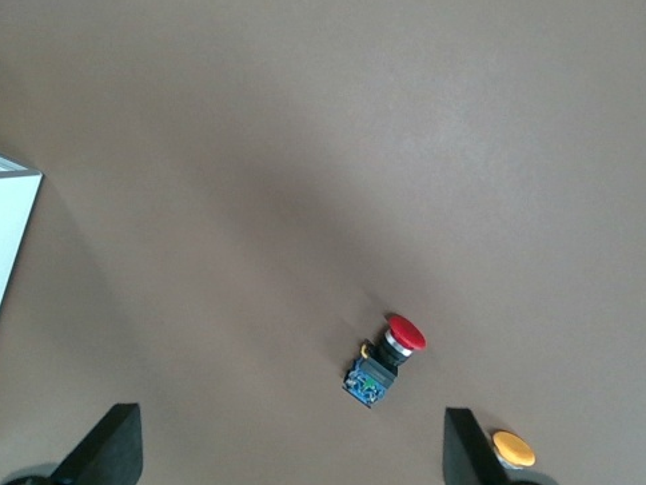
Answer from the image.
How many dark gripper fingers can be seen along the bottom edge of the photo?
Two gripper fingers

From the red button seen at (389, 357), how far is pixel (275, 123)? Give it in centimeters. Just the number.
22.4

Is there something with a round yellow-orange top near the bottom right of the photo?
Yes, there is

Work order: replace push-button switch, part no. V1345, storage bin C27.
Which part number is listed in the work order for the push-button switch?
The part number listed is V1345.

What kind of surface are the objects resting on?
They are on a plain, smooth, beige-grey surface.

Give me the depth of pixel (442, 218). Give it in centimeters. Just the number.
44.5

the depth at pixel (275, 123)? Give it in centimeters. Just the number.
44.5

